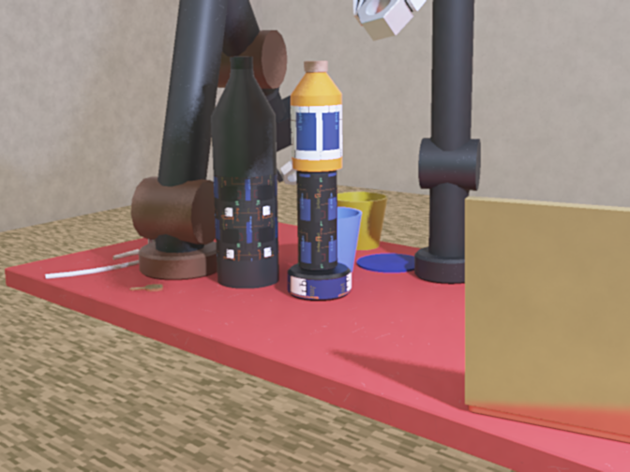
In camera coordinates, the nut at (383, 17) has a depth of 676 mm.
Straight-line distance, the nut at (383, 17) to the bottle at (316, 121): 376 mm.
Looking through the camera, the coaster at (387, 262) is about 1259 mm away.
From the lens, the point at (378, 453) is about 1960 mm away.
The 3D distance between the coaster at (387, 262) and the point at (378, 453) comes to 845 mm.
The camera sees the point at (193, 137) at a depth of 1202 mm.
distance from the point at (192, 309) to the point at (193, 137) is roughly 275 mm
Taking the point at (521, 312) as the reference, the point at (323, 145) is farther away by 349 mm.
